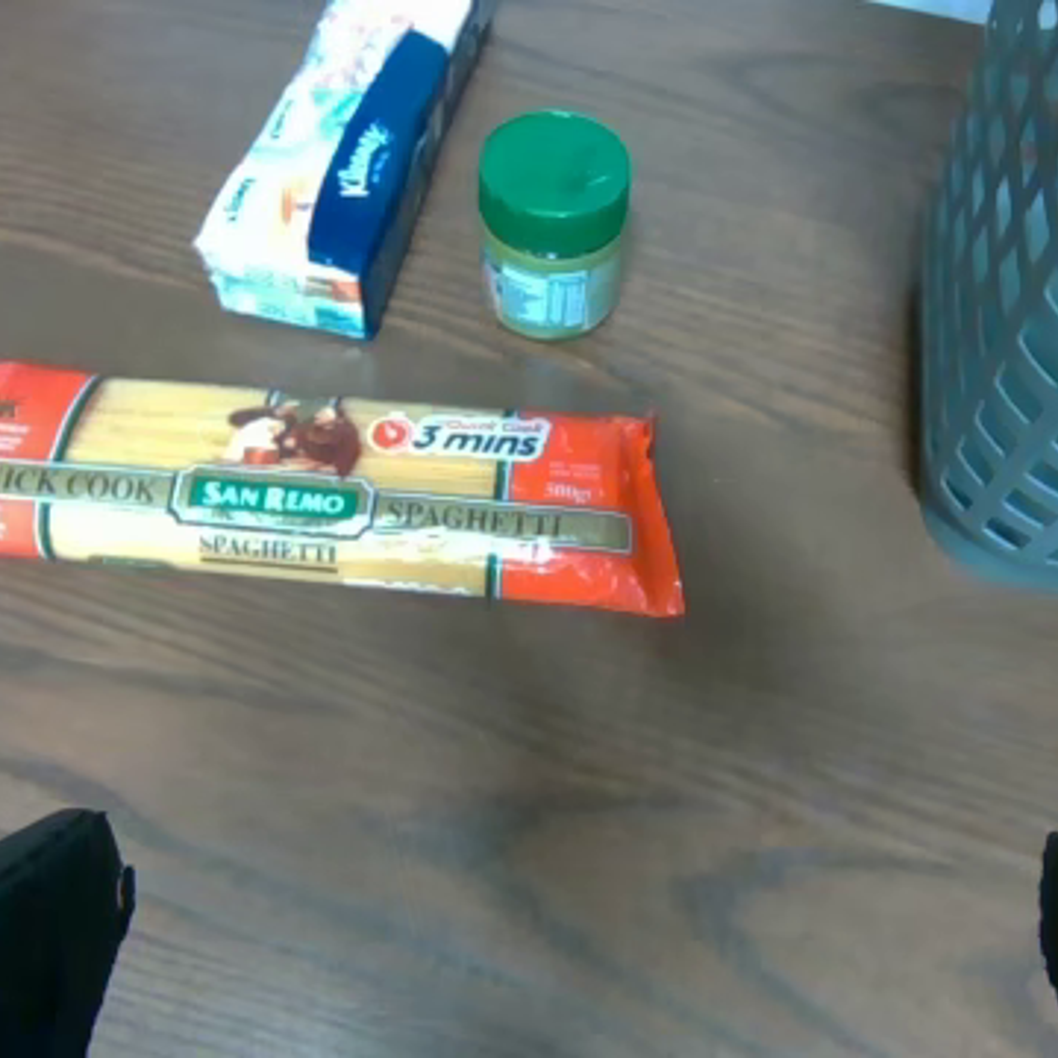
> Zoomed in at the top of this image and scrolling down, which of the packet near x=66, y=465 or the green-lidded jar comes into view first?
The green-lidded jar.
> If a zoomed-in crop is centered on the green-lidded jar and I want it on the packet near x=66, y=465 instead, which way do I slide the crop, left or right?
Left.
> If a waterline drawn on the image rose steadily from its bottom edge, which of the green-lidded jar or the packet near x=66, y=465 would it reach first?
The packet.
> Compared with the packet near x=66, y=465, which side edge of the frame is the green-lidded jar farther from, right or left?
Left.
